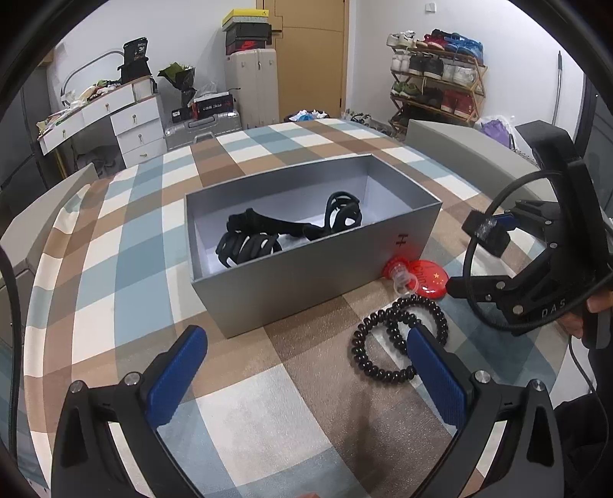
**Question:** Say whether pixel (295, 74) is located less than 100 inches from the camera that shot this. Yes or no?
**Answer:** yes

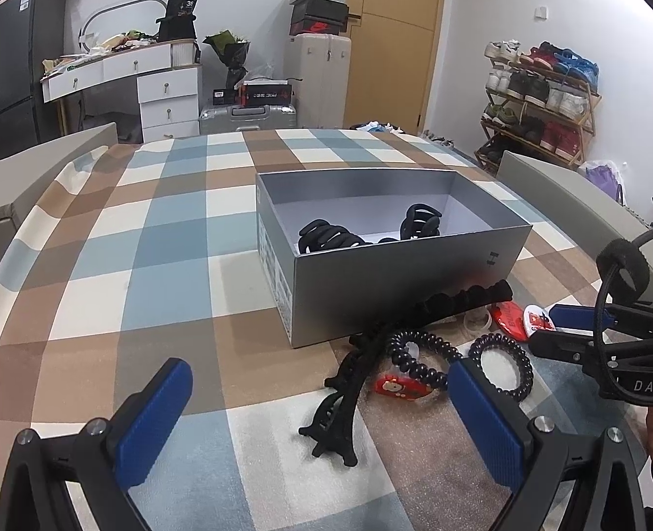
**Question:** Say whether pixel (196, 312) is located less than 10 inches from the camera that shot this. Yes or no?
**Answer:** yes

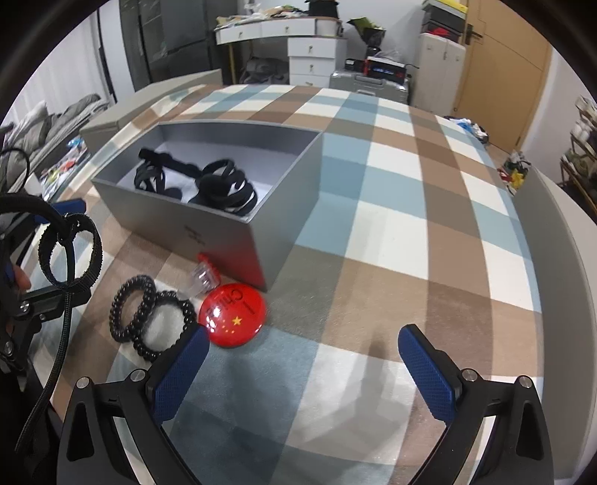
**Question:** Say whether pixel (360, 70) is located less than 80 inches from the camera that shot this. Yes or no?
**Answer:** yes

